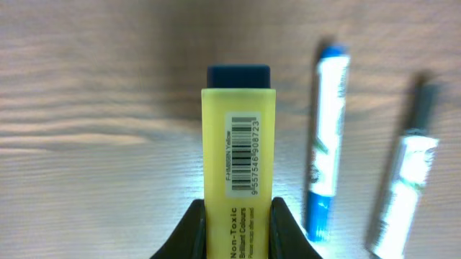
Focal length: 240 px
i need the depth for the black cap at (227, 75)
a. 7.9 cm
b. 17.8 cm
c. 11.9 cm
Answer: a.
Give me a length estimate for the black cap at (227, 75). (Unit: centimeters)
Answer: 2.1 cm
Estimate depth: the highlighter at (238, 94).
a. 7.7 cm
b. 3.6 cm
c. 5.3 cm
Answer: a.
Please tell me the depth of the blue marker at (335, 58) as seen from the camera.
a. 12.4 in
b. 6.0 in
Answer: b.
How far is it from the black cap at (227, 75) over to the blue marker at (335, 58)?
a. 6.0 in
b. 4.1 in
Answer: b.
